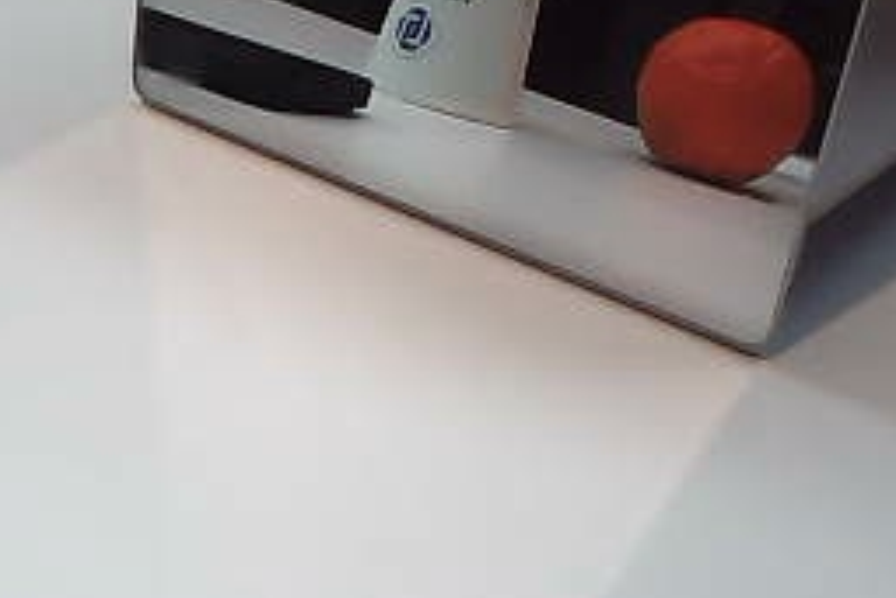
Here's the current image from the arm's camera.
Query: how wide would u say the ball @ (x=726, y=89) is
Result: 37 millimetres.
